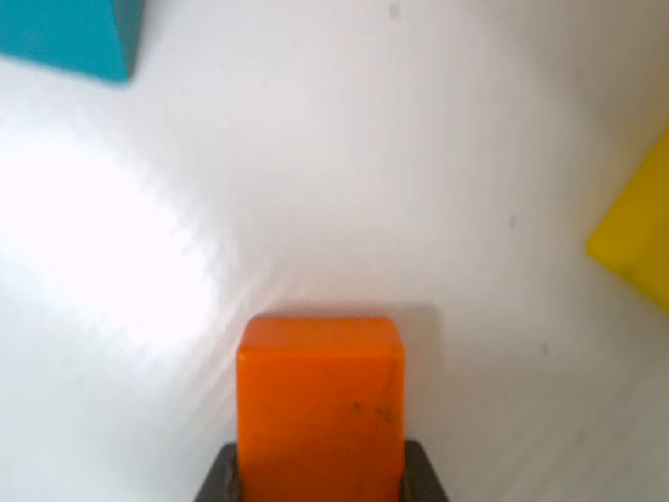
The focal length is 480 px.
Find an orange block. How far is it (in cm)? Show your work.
Pixel: (320, 369)
Edge pixels: (242, 477), (400, 477)
Apparent span = 400 − 242 = 158 px
Actual span ≈ 2.7 cm
Depth = focal length × actual span / apparent span = 480 × 2.7 / 158 = 8.2 cm
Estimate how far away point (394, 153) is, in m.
0.09
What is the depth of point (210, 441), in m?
0.10
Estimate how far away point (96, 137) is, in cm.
8.7
